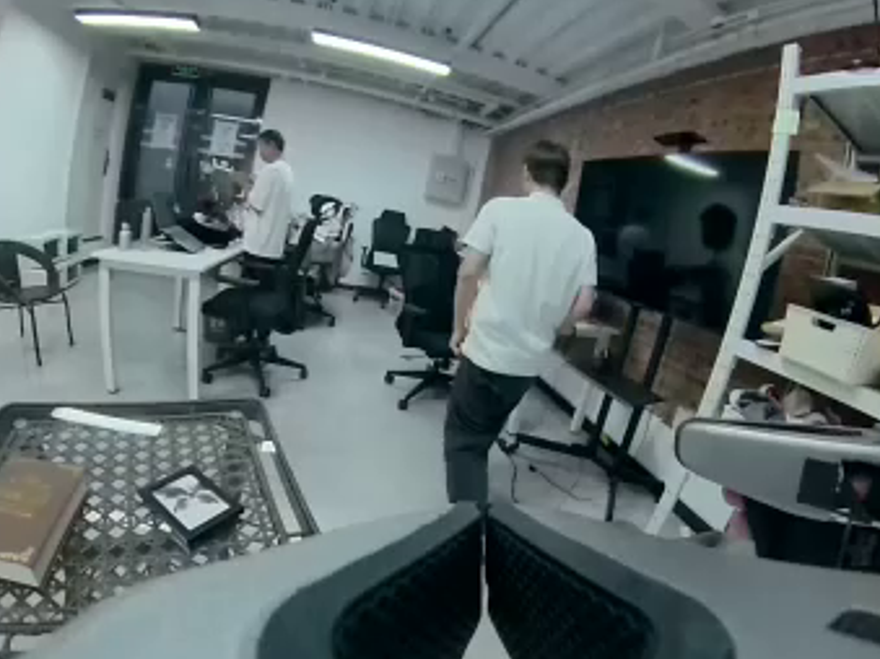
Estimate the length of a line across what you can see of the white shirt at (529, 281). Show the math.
True size ≈ 62.1 cm
Edges: (529, 195), (529, 374)
Size in the image = 374 - 195 = 179 px
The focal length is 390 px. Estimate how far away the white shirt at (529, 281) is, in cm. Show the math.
Distance from the camera = focal length * true size / size in the image = 390 * 62.1 / 179 = 135.3 cm
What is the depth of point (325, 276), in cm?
346.4
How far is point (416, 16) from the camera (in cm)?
289.4
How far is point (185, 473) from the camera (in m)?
0.58
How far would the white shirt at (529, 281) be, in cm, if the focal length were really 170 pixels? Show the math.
Distance from the camera = focal length * true size / size in the image = 170 * 62.1 / 179 = 59.0 cm
